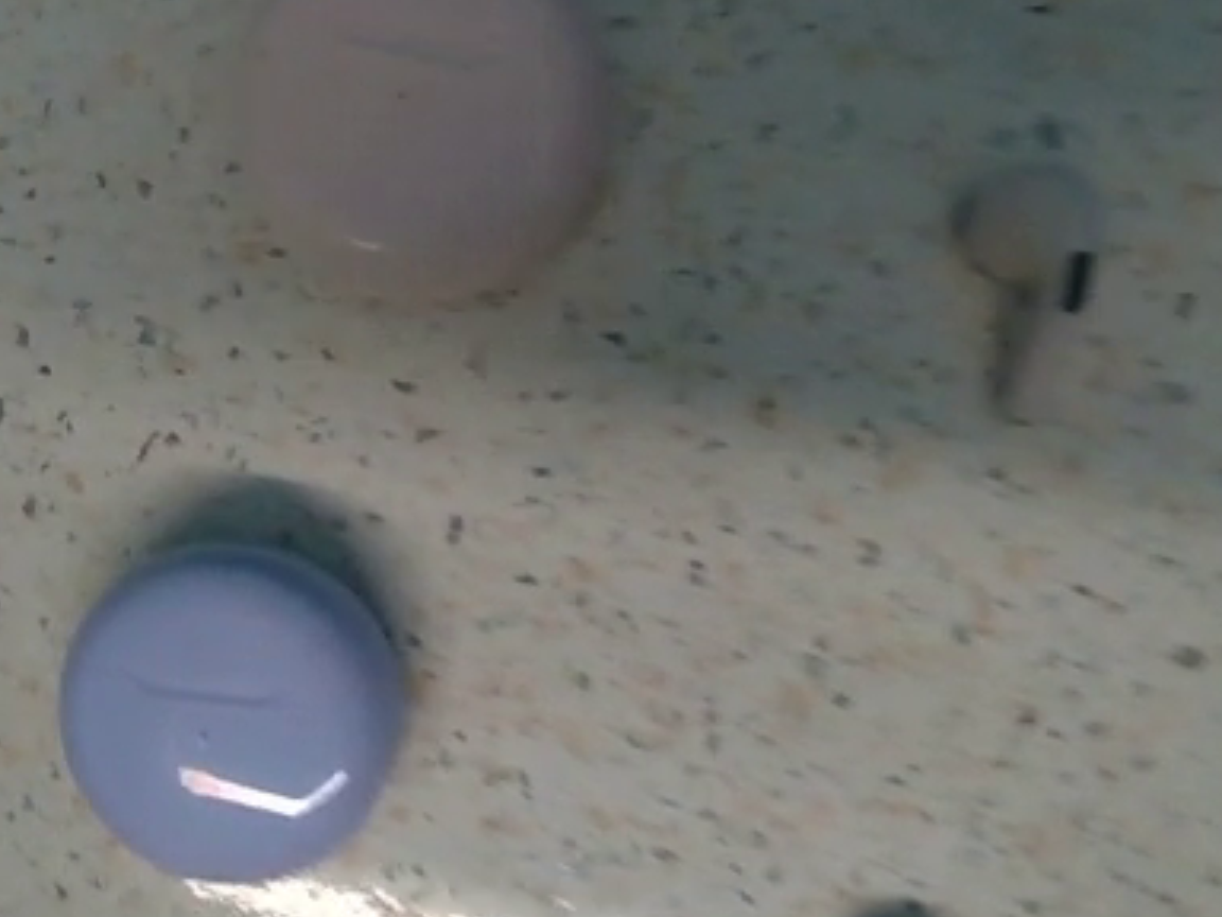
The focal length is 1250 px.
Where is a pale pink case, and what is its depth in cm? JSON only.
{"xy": [424, 106], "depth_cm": 15.5}
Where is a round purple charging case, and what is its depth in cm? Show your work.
Position in the image: (233, 717)
Endpoints: (62, 713), (405, 713)
Size in pixels = 405 - 62 = 343 px
Physical size ~ 4.8 cm
Distance = focal length * physical size / size in pixels = 1250 * 4.8 / 343 = 17.5 cm
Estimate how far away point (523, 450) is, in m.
0.18
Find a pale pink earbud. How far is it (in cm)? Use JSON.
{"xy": [1029, 262], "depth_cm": 16.1}
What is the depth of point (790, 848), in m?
0.18
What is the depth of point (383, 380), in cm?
18.1
